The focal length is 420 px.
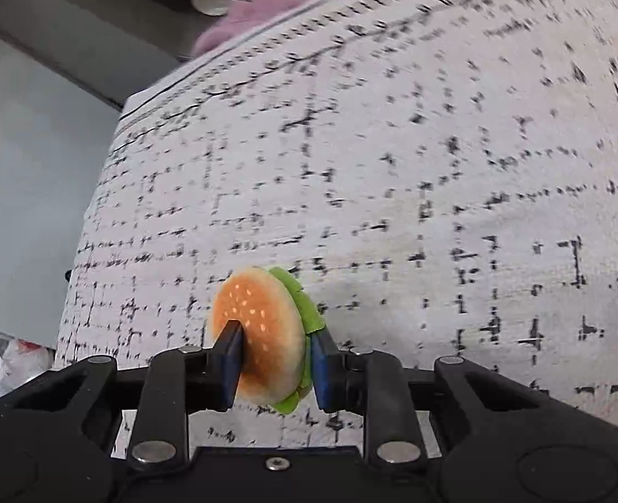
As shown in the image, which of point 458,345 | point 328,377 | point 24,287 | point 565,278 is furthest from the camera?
point 24,287

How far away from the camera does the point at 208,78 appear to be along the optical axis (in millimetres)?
363

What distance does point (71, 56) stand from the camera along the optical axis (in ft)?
3.63

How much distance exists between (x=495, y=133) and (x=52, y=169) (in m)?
1.41

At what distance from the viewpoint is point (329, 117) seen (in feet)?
0.86

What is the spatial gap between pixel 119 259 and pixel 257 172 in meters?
0.18

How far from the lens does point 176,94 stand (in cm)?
39.9

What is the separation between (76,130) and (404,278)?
1.44 metres

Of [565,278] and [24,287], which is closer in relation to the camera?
[565,278]

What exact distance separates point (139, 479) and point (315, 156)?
0.760ft

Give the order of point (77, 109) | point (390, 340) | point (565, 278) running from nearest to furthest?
point (565, 278), point (390, 340), point (77, 109)

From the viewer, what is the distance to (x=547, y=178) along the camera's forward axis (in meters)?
0.17

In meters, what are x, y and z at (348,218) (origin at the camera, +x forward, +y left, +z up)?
(0.233, -0.022, 0.018)

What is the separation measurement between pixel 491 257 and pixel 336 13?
0.23 metres

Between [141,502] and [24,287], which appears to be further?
[24,287]

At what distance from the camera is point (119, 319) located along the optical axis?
34.6 centimetres

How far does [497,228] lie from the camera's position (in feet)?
0.58

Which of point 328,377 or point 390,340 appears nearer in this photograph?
point 328,377

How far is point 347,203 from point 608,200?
0.14 metres

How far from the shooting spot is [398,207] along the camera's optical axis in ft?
0.71

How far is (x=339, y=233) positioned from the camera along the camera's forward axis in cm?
23.4

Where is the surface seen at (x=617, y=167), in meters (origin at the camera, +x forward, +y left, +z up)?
(0.146, -0.138, 0.035)

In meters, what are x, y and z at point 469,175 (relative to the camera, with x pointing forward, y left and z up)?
(0.193, -0.080, 0.036)
